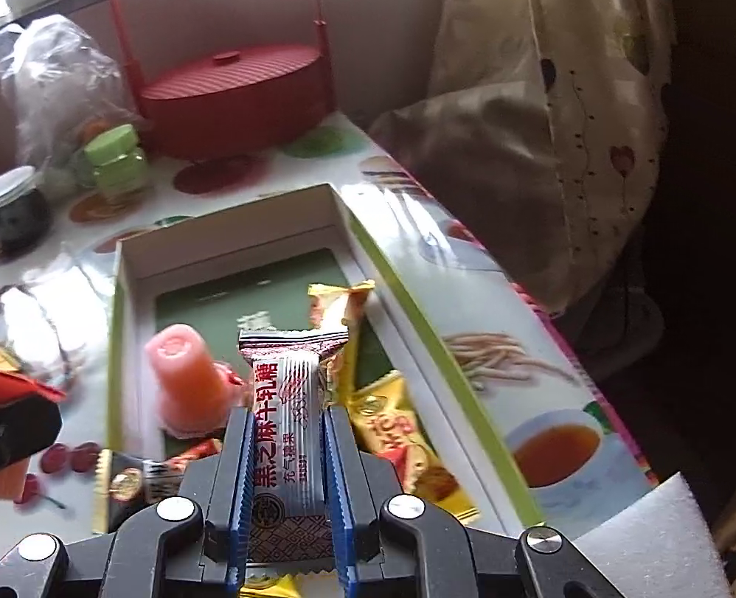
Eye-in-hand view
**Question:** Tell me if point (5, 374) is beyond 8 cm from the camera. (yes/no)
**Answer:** Yes

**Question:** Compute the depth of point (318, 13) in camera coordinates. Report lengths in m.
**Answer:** 0.571 m

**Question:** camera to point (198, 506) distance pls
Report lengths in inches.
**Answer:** 2.9 in

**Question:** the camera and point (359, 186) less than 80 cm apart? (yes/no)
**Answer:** Yes

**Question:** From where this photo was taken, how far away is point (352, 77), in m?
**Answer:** 0.648 m

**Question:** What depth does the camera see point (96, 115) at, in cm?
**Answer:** 40.1 cm

